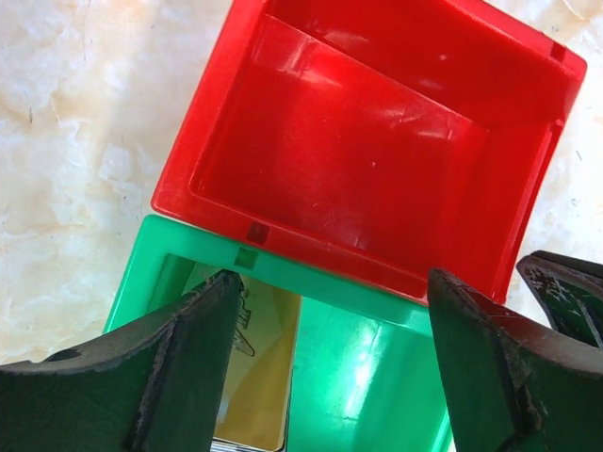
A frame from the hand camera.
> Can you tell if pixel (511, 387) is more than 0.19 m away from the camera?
No
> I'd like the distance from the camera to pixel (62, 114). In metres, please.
0.195 m or so.
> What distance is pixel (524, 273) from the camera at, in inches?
The camera is 7.8 in from pixel (524, 273).
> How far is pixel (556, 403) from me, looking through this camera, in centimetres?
Its depth is about 6.1 cm.
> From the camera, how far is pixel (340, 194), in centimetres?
I'd say 22.1 cm.
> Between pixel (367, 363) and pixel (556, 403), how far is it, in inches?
approx 7.0 in
